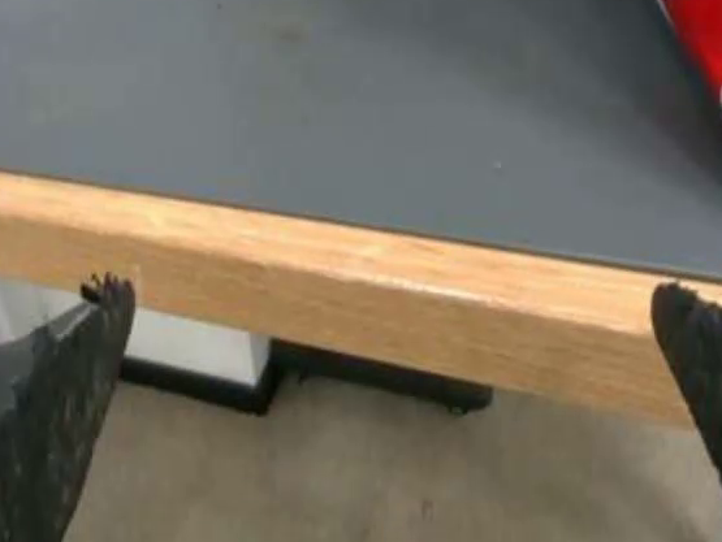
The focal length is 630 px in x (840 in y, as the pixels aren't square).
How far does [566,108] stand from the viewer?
0.872ft

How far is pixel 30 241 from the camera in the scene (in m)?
0.225

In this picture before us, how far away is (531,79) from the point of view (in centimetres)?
28.7

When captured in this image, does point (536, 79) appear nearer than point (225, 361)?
Yes

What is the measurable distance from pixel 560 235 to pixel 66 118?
0.682ft

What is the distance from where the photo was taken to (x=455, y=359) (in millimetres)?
191

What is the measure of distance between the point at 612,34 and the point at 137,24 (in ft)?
0.821

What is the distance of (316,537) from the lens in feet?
3.537

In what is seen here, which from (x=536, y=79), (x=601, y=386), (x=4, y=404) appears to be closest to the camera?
(x=4, y=404)

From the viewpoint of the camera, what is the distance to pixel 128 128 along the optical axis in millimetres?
266

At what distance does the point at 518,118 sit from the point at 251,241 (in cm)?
11.9

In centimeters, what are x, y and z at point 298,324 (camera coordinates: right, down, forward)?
(-2.0, 1.3, 20.3)

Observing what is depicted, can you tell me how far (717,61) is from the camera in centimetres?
20.9

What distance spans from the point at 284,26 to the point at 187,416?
103.3 centimetres

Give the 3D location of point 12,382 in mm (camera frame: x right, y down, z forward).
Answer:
(-52, 12, 92)

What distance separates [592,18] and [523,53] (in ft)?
0.178

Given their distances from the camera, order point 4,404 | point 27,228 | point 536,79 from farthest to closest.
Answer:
point 536,79 → point 27,228 → point 4,404

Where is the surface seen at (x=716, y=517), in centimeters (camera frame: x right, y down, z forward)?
(60.9, 31.9, 109.2)

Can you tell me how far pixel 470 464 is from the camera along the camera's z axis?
1.174 m

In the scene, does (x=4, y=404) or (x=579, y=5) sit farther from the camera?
(x=579, y=5)

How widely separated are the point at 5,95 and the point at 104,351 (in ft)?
0.734

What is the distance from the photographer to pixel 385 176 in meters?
0.232
